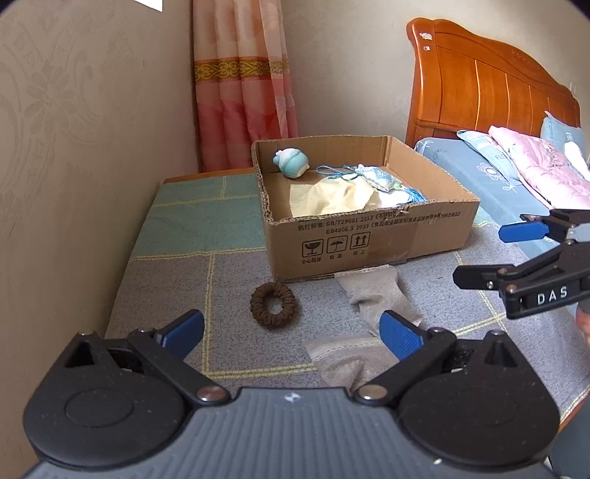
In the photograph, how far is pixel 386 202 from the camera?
0.359 m

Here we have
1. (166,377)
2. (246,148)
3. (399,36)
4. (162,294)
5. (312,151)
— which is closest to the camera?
(166,377)

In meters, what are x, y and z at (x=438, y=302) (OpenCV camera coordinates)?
(0.156, 0.058, 0.259)

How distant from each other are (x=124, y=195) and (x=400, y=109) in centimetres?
131.8

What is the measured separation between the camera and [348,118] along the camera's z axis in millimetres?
1205

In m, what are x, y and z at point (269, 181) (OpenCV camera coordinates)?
(-0.035, -0.107, 0.430)

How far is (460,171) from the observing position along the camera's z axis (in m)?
0.838

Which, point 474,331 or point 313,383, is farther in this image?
point 474,331

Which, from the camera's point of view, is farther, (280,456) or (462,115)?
(462,115)

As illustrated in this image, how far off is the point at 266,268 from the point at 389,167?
1.070 ft

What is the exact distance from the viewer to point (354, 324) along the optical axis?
0.803ft

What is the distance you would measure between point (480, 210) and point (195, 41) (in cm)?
84.9

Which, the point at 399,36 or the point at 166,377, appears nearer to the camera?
the point at 166,377

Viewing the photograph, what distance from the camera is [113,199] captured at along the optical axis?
0.297 metres

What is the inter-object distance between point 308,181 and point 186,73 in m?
0.536

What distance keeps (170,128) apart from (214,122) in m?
0.261

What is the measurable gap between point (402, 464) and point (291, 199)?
1.180 feet

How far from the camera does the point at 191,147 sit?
734 millimetres

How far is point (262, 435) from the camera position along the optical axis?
4.6 cm

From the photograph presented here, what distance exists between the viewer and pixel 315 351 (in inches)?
8.23

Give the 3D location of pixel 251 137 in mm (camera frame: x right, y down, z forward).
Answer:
(-126, -346, 812)

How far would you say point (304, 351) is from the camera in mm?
223

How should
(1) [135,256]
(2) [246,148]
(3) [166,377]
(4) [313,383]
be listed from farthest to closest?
1. (2) [246,148]
2. (1) [135,256]
3. (4) [313,383]
4. (3) [166,377]
